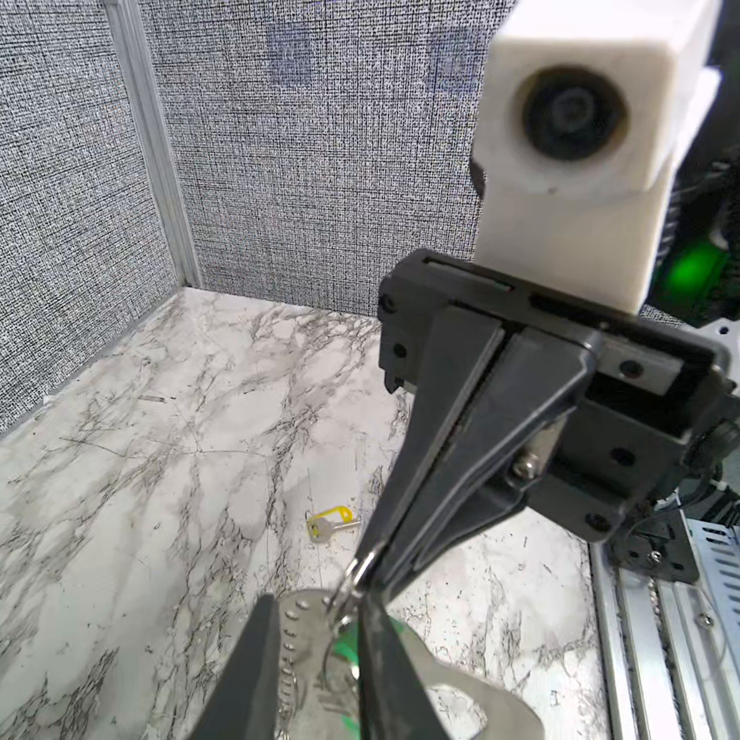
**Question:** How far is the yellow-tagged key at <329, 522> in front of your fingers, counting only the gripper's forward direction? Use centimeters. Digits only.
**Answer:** 26.6

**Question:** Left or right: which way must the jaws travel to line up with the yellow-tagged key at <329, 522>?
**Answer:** right

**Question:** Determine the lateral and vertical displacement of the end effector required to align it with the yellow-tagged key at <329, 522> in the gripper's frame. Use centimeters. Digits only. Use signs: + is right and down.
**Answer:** 2.0, 23.3

